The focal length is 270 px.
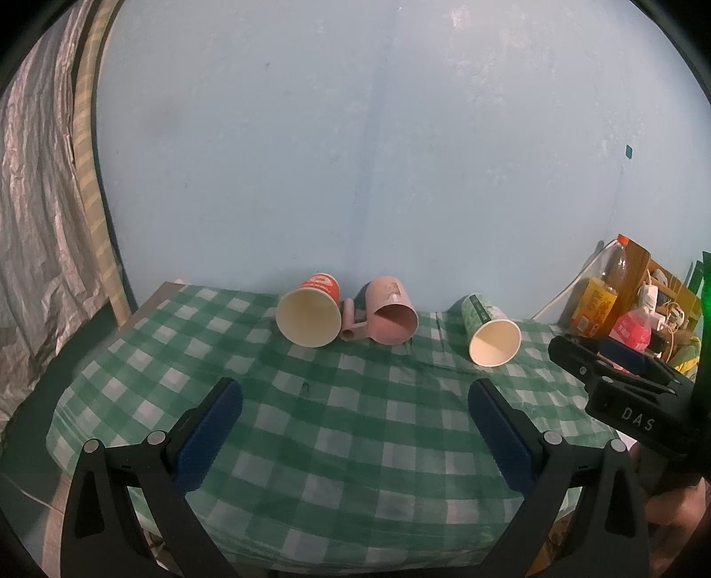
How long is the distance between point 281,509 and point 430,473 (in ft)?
0.50

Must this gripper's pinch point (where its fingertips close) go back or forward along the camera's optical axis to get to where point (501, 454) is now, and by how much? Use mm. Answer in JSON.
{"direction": "back", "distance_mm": 57}

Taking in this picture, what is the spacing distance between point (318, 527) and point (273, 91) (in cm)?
52.9

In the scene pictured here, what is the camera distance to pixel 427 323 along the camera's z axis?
46.9cm

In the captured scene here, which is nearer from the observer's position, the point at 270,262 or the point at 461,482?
the point at 461,482

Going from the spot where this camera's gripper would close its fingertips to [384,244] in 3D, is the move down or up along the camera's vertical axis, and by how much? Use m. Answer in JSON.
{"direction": "up", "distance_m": 0.125}

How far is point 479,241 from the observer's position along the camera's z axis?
437 mm

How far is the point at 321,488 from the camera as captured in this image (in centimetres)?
20.8

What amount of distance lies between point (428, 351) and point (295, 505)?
29.0 centimetres

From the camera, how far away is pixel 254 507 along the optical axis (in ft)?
0.59

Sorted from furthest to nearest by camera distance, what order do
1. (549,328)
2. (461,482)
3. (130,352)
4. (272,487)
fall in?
(549,328) > (130,352) > (461,482) > (272,487)

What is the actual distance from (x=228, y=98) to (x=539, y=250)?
2.011ft

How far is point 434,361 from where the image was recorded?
1.268 ft

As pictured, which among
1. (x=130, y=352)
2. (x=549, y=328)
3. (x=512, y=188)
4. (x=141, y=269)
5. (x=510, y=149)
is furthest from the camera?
(x=549, y=328)

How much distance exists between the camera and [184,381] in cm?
27.8

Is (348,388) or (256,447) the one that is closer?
(256,447)

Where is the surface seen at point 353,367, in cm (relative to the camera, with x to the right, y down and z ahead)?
(0.1, 8.9, 35.6)

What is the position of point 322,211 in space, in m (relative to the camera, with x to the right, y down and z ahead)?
(-0.048, -0.137, 0.410)

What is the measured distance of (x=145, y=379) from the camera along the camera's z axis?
0.26 metres

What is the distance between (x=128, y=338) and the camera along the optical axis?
0.31 meters

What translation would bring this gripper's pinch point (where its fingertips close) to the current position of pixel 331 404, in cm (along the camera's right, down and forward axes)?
(-2.5, 8.6, 16.8)

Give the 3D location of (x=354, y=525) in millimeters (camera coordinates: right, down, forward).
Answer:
(1, 199, 180)

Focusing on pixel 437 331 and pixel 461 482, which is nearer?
pixel 461 482

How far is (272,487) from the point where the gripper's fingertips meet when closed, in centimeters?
17.1

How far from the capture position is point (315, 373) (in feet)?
1.10

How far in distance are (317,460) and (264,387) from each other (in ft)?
0.36

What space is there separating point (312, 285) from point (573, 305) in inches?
23.90
